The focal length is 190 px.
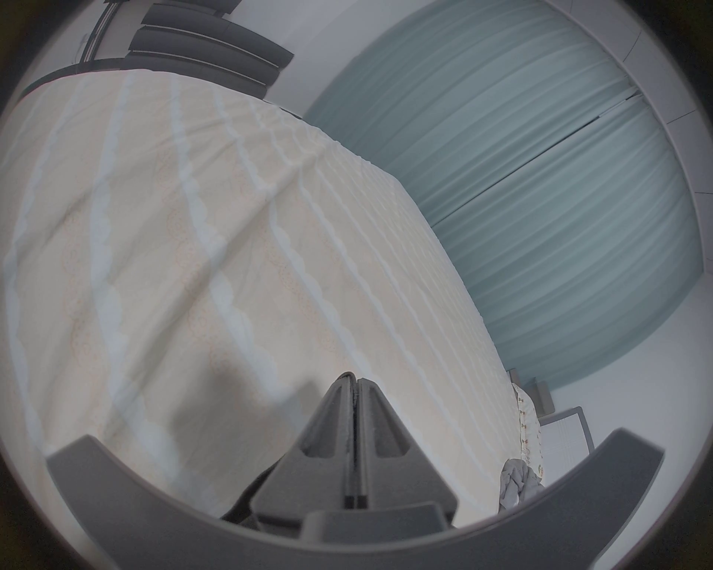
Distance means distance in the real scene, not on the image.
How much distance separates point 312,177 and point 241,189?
148mm

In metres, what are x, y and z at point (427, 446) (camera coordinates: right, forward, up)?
(0.086, 0.179, -0.193)

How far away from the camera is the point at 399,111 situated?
112.2 centimetres

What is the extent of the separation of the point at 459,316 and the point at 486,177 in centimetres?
103.4

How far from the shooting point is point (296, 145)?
29.7 cm

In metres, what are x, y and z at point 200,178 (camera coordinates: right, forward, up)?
(-0.138, 0.130, 0.096)

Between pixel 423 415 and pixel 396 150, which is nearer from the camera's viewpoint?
pixel 423 415

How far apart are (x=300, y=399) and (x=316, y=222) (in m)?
0.19

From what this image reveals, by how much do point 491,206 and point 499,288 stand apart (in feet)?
1.79

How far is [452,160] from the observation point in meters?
1.06

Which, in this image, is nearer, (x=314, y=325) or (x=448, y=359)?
(x=314, y=325)

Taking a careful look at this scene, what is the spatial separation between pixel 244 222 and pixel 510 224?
4.619ft

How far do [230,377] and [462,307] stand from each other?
2.348 feet

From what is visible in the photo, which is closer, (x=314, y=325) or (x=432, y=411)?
(x=314, y=325)

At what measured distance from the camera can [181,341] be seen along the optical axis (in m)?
0.08

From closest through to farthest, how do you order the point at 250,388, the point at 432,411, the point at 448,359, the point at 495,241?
the point at 250,388 → the point at 432,411 → the point at 448,359 → the point at 495,241

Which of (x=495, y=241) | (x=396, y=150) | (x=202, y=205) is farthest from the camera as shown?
(x=396, y=150)

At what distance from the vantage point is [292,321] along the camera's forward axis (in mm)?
144

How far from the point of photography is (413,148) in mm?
1161

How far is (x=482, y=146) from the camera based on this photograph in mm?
936

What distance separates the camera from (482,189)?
3.353 ft

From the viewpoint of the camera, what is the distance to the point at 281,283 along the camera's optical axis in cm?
15.3

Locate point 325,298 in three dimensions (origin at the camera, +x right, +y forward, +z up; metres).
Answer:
(-0.029, 0.181, -0.013)
